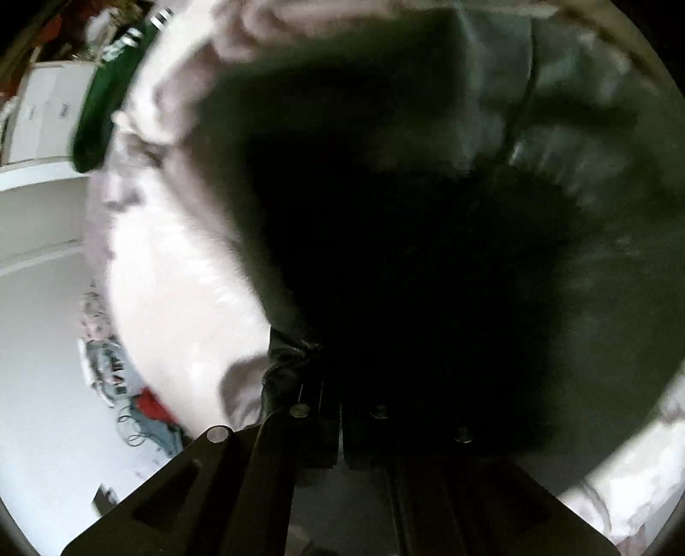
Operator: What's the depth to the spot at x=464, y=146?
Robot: 0.095 metres or so.
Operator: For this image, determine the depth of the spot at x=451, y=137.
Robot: The spot at x=451, y=137 sits about 0.093 metres away.
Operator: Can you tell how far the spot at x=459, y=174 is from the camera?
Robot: That's 0.100 metres.
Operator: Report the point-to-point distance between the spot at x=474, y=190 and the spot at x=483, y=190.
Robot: It comes to 0.005 metres.
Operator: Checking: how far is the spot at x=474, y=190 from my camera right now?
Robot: Somewhere near 0.101 metres.
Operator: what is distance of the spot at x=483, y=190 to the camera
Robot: Approximately 0.100 metres.
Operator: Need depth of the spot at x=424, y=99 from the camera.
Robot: I'd say 0.087 metres.
